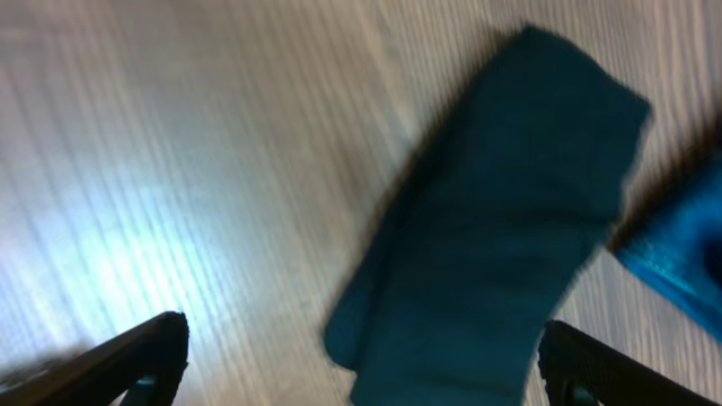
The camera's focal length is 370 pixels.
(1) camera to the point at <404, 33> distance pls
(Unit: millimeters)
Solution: about 174mm
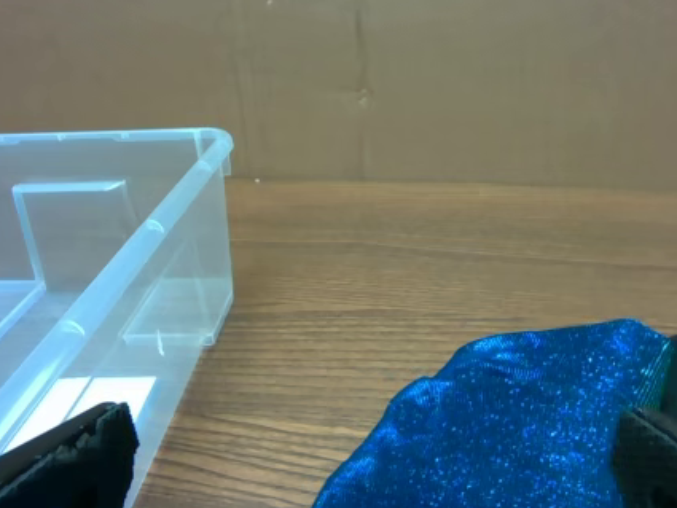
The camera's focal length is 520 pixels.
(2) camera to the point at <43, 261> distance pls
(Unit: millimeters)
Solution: about 449mm
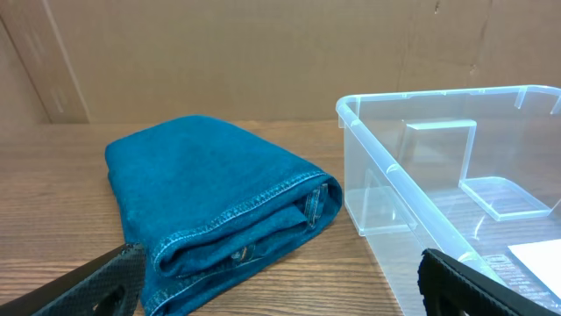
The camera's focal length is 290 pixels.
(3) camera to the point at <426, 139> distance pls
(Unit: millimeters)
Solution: about 346mm
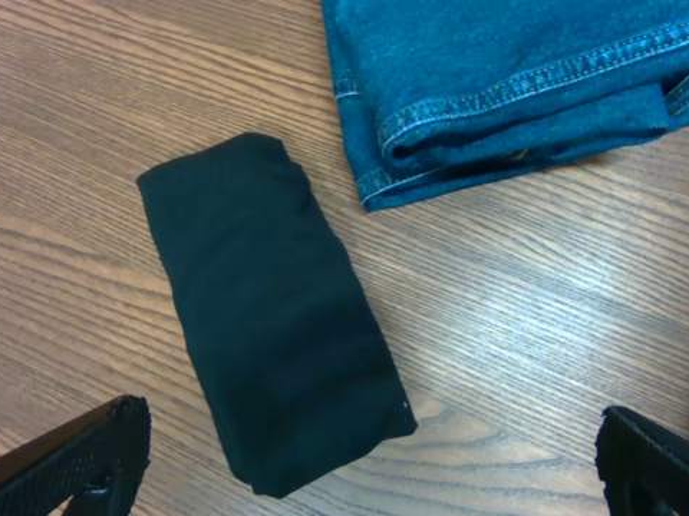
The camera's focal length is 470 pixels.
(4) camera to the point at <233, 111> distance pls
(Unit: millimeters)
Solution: about 310mm
